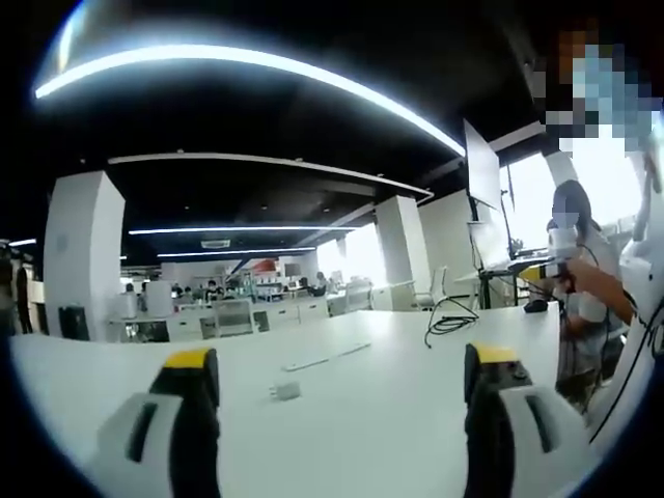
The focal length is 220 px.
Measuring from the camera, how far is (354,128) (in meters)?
2.747

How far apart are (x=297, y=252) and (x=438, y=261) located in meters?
4.088

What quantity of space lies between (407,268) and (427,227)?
1.754 metres

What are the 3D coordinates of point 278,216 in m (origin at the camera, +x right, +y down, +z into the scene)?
(-1.439, -0.802, 5.260)

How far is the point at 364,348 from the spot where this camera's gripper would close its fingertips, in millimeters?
602

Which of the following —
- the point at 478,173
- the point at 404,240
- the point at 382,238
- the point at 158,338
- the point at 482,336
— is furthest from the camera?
the point at 382,238

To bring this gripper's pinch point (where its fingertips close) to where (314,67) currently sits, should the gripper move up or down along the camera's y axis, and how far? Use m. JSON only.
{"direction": "up", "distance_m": 1.508}

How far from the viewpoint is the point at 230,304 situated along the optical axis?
2125 mm

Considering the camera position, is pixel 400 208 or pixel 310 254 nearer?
pixel 400 208

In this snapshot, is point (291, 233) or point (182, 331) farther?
point (291, 233)

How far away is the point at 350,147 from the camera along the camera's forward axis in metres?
3.197

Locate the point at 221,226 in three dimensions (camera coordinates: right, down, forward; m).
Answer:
(-2.847, -0.544, 4.871)

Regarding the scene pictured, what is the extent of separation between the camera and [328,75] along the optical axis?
1.407 meters

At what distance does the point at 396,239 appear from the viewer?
485.9cm

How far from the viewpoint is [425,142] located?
323.9 centimetres

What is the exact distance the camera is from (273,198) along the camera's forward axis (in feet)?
14.085

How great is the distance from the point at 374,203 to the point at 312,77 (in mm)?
4399

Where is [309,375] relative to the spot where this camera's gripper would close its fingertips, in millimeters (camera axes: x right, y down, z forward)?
(-66, 271, 365)

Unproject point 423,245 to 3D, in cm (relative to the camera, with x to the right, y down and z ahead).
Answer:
(205.9, -7.9, 489.5)

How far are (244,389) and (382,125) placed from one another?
327.2 centimetres

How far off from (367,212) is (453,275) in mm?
2879

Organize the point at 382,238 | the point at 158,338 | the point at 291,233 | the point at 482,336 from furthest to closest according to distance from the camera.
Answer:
the point at 291,233 > the point at 382,238 > the point at 158,338 > the point at 482,336

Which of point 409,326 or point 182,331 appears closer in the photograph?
point 409,326

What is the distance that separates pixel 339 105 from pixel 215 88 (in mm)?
1493

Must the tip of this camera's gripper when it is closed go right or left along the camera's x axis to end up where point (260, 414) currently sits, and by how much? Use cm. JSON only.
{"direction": "left", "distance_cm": 13.6}

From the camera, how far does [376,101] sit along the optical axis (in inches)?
70.20

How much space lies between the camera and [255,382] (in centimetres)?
44.8
